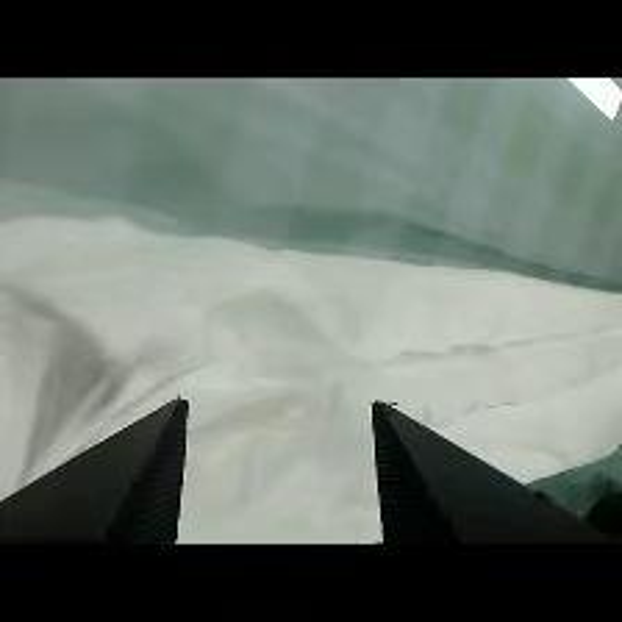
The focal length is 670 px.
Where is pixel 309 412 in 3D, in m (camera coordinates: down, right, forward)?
(0.044, 0.010, 0.324)

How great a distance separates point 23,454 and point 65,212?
8.3cm

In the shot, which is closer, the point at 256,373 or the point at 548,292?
the point at 256,373

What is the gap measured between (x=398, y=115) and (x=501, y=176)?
0.350 ft

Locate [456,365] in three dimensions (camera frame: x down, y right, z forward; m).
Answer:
(0.027, 0.103, 0.412)

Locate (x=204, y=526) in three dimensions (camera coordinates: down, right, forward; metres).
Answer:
(0.092, -0.038, 0.299)

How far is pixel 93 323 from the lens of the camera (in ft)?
0.728

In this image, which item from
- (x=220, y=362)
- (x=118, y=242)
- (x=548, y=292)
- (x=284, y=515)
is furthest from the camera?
(x=548, y=292)

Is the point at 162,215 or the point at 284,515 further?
the point at 284,515

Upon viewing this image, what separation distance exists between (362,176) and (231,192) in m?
0.073

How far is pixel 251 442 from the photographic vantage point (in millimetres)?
302

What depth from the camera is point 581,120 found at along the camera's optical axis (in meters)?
0.420

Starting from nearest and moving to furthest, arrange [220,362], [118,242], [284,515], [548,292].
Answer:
[118,242] < [220,362] < [284,515] < [548,292]

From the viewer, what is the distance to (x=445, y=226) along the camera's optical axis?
35.1cm

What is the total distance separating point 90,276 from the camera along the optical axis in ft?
0.703

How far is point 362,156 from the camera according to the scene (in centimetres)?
28.6

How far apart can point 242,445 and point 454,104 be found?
189 mm

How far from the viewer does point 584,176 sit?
17.70 inches

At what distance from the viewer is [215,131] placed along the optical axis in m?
0.228

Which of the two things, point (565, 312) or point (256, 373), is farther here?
point (565, 312)

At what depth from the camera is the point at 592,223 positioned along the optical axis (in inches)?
19.13

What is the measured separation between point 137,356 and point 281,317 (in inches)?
2.80

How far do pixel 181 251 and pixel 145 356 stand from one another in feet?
0.133
